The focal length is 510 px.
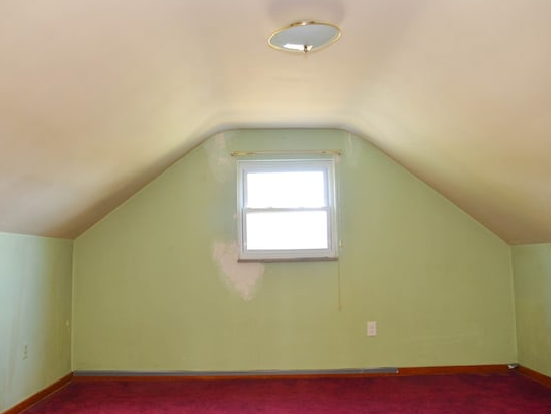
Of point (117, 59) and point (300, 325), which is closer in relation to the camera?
point (117, 59)

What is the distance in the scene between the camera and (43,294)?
3.66 m

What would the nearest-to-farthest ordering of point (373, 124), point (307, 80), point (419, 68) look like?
point (419, 68) → point (307, 80) → point (373, 124)

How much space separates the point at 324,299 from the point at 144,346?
1539mm

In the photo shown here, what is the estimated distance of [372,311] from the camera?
170 inches

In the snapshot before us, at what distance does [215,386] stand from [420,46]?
9.62 ft

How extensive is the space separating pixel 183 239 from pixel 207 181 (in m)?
0.54

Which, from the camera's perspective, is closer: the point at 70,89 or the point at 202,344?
the point at 70,89

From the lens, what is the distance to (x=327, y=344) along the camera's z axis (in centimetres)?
427

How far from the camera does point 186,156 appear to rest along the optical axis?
441cm

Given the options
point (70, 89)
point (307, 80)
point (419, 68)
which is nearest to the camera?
point (70, 89)

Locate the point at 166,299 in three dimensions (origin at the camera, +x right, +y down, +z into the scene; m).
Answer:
(-0.91, 0.77, 4.27)

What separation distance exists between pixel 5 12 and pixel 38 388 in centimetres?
286

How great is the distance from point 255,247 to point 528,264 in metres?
2.19

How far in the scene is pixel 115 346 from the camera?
4.22 meters

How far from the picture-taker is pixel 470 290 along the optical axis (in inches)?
171

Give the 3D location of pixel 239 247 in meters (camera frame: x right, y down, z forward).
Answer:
(-0.30, 0.34, 4.31)

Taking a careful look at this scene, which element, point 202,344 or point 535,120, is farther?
point 202,344

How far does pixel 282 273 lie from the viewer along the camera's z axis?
4.31m

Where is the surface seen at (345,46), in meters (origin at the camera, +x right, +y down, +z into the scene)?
(0.35, -0.79, 2.55)

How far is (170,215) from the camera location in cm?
435

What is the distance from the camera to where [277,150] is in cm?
444

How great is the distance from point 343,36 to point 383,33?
0.60ft
